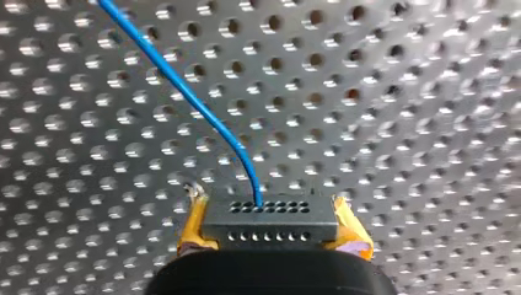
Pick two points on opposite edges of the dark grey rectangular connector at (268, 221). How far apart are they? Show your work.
Real size ≈ 4.1 cm
Edges: (204, 221), (336, 221)
Size in pixels = 336 - 204 = 132 px
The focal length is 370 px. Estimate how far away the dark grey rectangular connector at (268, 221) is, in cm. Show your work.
Distance = focal length * real size / size in pixels = 370 * 4.1 / 132 = 11.5 cm
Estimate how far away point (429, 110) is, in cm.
19.8
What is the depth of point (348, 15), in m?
0.178
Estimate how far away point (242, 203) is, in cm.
12.2
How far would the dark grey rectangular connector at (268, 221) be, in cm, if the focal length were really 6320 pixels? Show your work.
Distance = focal length * real size / size in pixels = 6320 * 4.1 / 132 = 196.3 cm
